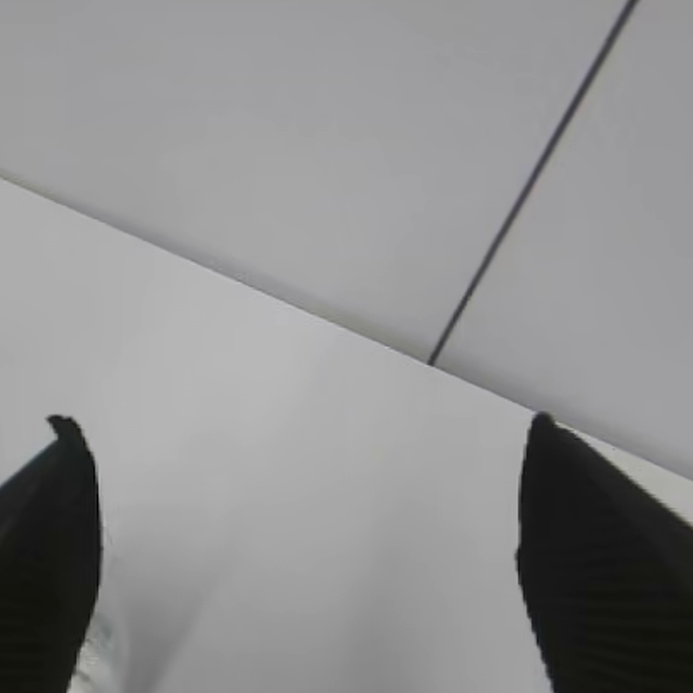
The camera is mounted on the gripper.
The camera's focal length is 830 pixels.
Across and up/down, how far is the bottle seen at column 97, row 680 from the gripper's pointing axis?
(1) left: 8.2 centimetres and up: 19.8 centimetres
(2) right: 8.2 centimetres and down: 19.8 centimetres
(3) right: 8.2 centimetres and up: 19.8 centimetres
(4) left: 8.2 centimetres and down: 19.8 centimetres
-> (4) left: 8.2 centimetres and down: 19.8 centimetres
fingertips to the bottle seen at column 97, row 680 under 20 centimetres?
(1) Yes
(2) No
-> (2) No
